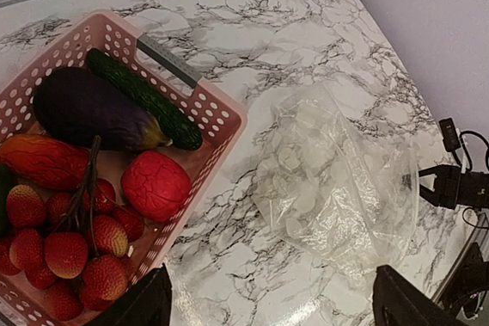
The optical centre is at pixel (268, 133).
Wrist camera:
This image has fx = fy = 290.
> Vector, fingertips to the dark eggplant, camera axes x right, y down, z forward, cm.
(-17.1, -7.8, 13.6)
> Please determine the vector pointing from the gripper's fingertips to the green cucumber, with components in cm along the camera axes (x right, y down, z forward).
(-13.0, -9.1, 19.7)
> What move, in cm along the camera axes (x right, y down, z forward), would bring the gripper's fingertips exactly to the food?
(-14.6, -1.5, 11.3)
